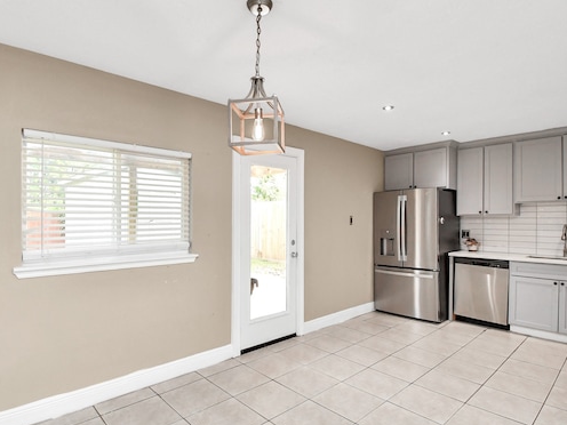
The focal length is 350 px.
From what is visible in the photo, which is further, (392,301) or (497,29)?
(392,301)

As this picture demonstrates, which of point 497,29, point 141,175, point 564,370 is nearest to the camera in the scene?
point 497,29

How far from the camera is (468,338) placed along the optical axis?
13.7ft

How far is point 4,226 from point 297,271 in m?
2.86

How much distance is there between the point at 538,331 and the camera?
4.22 metres

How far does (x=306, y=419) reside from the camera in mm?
2445

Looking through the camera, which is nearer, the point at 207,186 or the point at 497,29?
the point at 497,29

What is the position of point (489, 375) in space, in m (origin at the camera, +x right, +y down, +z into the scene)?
(1.83, 1.45, 3.20)

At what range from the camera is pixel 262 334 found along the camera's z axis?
374 centimetres

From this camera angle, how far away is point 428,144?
504 centimetres

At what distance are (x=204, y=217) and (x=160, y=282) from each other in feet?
2.25

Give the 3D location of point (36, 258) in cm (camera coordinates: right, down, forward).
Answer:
(-168, 31, 228)

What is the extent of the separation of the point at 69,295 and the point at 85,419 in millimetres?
847

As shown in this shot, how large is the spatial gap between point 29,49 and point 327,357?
3563 mm

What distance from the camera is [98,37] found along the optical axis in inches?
81.3

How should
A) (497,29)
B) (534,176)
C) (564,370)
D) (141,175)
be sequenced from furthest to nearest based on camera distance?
(534,176)
(564,370)
(141,175)
(497,29)

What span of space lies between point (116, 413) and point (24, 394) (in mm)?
596

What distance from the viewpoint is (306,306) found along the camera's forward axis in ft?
13.9

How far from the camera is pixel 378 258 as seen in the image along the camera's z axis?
17.2 feet

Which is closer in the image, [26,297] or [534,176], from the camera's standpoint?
[26,297]

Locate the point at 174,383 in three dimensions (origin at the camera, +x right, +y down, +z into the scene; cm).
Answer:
(-92, 142, 287)

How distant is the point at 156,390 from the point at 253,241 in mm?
1588

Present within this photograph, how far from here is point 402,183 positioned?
17.4ft
